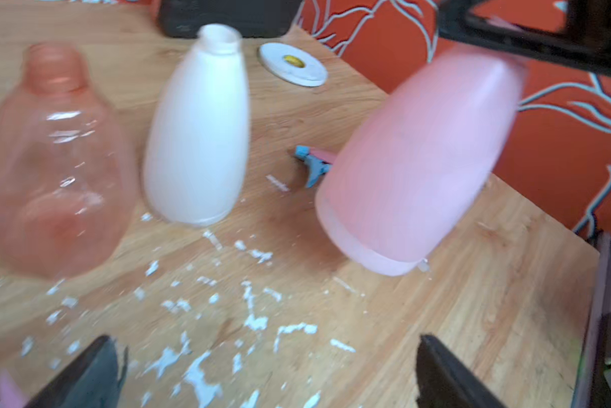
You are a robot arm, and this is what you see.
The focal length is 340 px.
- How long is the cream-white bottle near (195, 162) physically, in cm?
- 14.2 cm
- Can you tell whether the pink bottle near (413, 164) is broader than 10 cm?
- No
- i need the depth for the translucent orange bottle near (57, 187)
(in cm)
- 18.2 cm
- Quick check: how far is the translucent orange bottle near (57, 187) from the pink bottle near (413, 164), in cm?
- 19.6 cm
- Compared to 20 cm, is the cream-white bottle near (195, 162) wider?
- No
